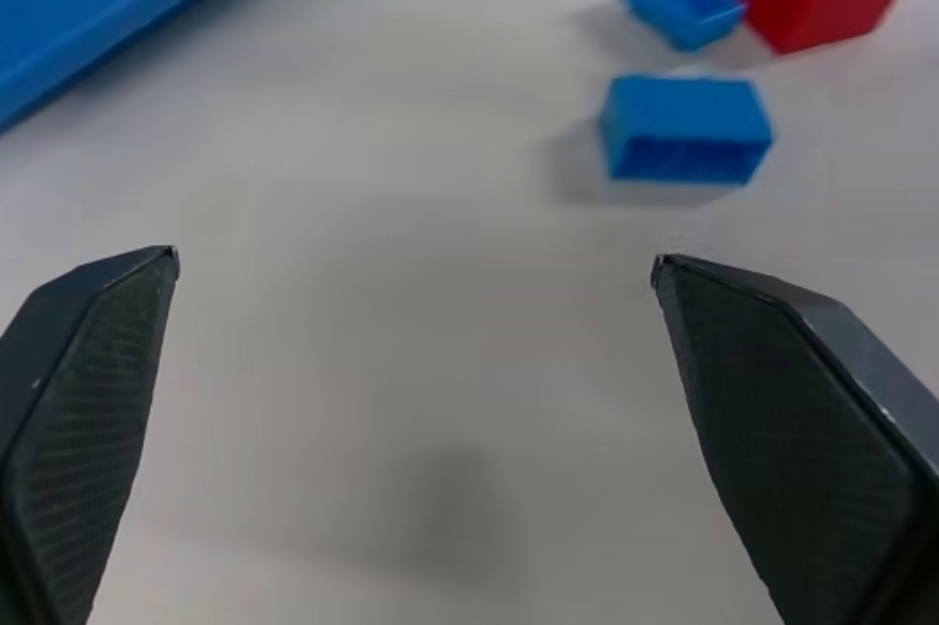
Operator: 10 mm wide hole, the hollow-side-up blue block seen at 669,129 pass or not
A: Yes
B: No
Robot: B
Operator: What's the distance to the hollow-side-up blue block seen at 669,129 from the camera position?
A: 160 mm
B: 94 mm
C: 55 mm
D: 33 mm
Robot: A
